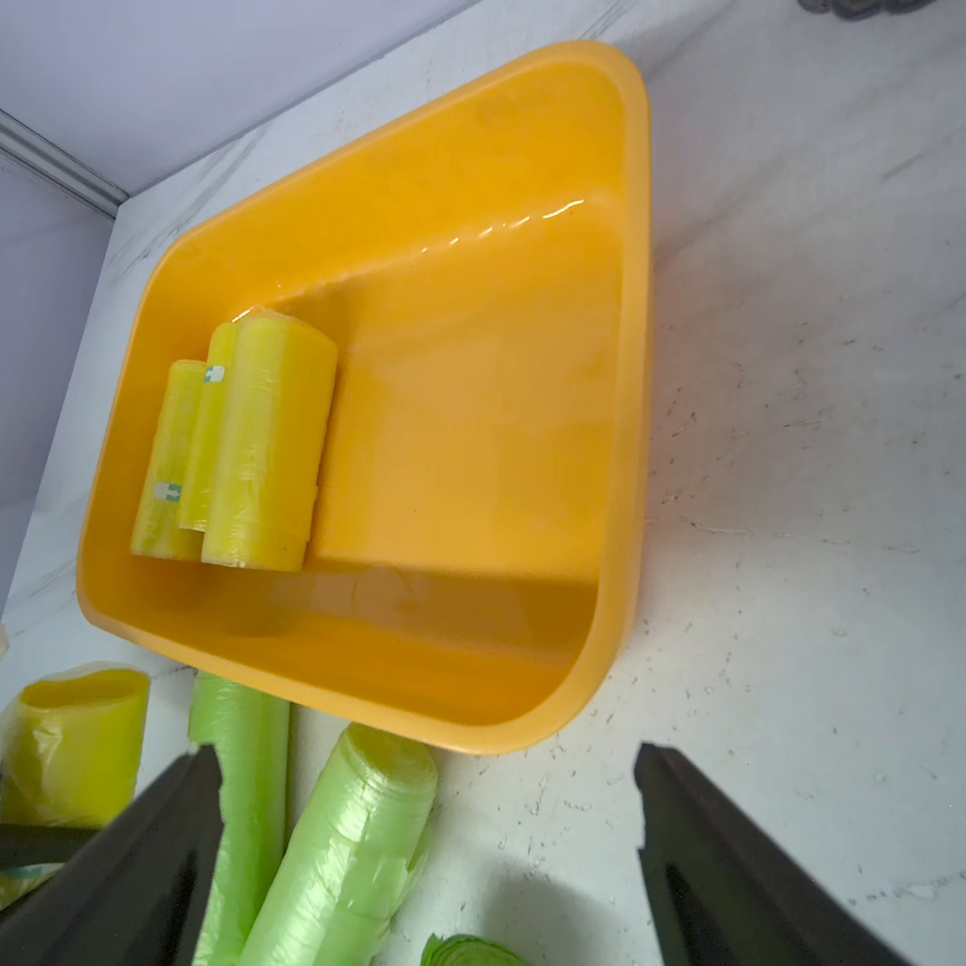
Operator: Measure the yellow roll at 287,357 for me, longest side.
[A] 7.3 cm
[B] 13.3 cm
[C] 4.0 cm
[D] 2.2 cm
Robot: [B] 13.3 cm
